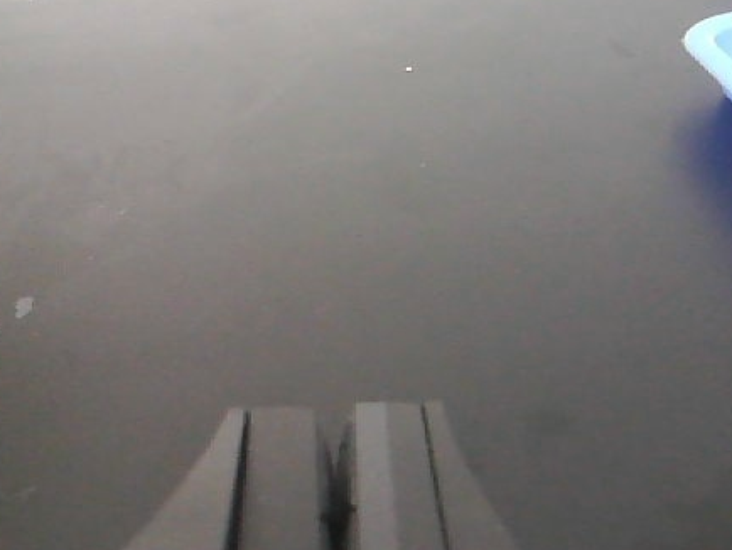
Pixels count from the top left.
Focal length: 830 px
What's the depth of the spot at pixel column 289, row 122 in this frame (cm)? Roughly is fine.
48
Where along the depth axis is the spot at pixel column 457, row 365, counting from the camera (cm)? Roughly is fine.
30
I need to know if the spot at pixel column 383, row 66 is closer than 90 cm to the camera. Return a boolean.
true
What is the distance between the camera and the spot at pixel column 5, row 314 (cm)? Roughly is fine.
36
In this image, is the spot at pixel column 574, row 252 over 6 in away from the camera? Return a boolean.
true
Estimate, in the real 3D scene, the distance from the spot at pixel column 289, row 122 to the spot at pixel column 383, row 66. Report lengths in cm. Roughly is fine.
8
